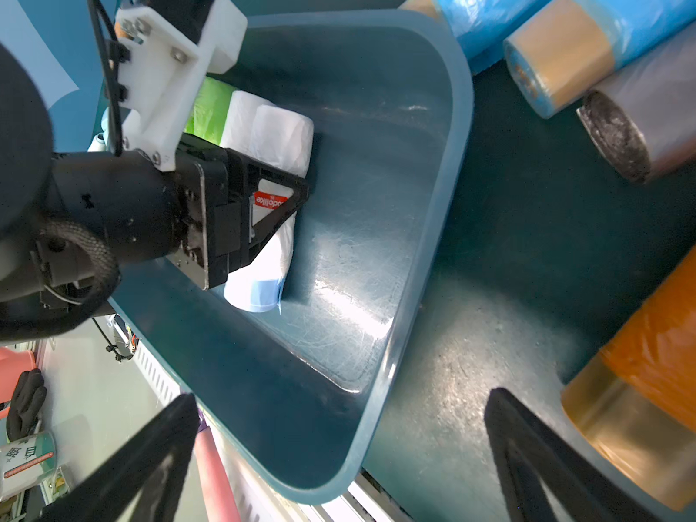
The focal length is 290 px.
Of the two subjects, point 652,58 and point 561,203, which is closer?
point 652,58

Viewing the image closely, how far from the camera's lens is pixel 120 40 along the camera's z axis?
0.118m

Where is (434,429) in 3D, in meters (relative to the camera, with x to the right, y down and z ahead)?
(0.056, 0.103, 0.203)

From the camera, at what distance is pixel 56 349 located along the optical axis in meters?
0.555

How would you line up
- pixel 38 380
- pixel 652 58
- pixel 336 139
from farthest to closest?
1. pixel 38 380
2. pixel 336 139
3. pixel 652 58

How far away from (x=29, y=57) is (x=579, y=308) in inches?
29.80

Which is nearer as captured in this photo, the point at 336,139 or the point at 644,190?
the point at 644,190

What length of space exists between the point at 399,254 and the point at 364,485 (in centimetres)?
16.5

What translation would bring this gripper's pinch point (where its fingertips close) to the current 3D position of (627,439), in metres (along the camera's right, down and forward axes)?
(0.109, 0.017, 0.027)

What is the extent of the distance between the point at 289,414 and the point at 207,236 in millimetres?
136

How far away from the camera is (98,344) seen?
457 millimetres

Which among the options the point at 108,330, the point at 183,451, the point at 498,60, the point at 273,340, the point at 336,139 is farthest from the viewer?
the point at 108,330

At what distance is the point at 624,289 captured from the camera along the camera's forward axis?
15.7 centimetres

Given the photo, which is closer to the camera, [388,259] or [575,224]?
[575,224]

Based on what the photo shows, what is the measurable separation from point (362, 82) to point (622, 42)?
0.131m

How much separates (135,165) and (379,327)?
17.4 cm

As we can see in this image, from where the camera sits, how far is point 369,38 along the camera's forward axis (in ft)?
0.498

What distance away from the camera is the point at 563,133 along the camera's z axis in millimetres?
167

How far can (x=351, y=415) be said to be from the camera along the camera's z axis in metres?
0.218

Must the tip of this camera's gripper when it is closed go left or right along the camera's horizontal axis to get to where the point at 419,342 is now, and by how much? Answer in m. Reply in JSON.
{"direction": "right", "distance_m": 0.050}

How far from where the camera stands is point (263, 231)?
187 millimetres

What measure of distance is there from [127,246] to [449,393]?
0.201m

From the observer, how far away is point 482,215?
18.7 centimetres

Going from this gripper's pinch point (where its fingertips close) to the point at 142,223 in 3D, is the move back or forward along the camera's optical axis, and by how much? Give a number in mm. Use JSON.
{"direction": "forward", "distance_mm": 34}

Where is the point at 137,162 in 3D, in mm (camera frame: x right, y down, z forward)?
(-98, -43, 128)

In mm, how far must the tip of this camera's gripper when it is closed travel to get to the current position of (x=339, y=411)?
135

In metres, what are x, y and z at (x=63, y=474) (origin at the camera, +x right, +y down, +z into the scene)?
(-0.519, 0.362, 0.510)
